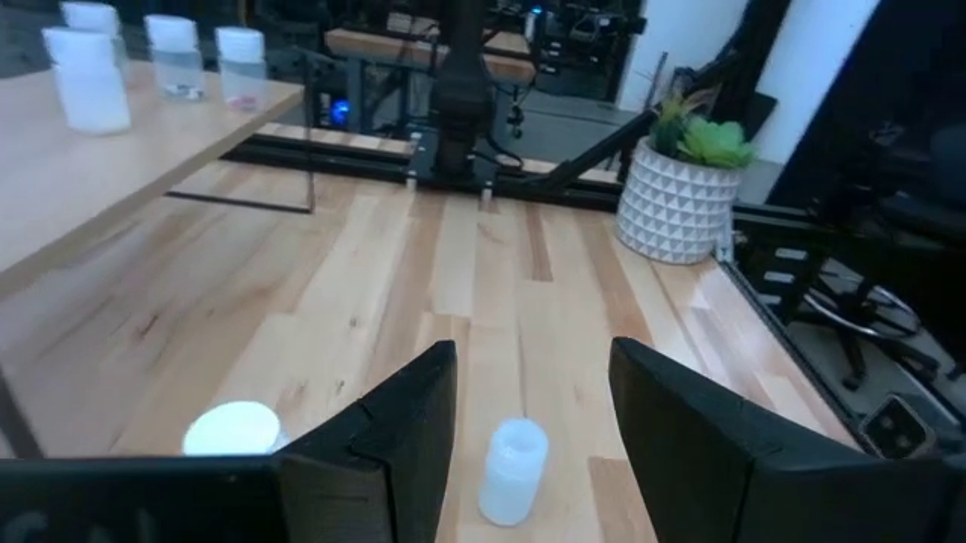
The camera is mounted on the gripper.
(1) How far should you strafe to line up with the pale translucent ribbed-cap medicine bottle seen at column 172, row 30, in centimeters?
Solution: 26.5 cm to the left.
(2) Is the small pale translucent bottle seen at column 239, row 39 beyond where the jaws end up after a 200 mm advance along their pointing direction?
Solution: Yes.
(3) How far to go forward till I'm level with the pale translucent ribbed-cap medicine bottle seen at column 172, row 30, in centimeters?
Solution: ~33.5 cm.
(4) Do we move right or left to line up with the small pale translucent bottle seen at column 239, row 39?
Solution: Left.
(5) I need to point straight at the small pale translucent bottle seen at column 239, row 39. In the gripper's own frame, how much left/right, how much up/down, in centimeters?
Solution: 21.0 cm to the left, 10.1 cm up.
